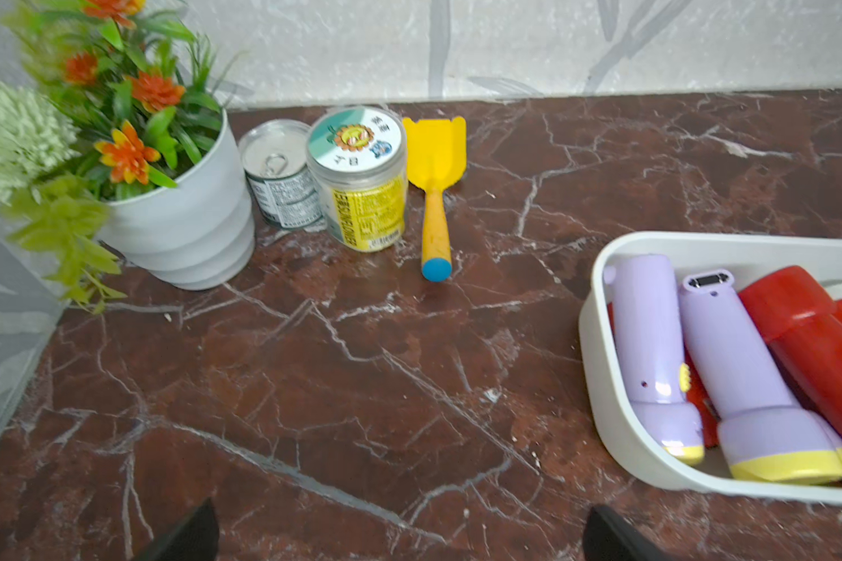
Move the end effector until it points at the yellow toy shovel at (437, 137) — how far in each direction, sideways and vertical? Move 41 mm right and 58 mm up to align with the yellow toy shovel at (437, 137).
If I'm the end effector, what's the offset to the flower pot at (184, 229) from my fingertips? The fingertips need to go 152 mm left, 13 mm up and 203 mm forward.
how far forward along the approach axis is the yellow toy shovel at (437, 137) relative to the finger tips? Still 376 mm.
